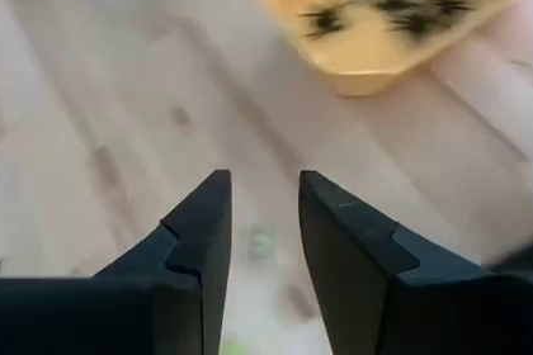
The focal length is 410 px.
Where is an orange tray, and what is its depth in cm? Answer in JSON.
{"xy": [359, 42], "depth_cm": 26.5}
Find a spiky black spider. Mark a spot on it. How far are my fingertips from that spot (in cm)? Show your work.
Where the fingertips would meet: pixel (274, 193), depth ≈ 10.9 cm
Spiky black spider: pixel (416, 23), depth ≈ 25.7 cm
Ahead = object depth - fingertip depth = 25.7 - 10.9 = 14.8 cm
Right of the fingertips ≈ 10.3 cm
Down from the fingertips ≈ -8.1 cm
Distance = √(ahead² + right² + down²) = √(14.8² + 10.3² + (-8.1)²) = 19.8 cm
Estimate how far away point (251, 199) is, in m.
0.261
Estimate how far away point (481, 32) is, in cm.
25.0
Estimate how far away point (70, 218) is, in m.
0.294
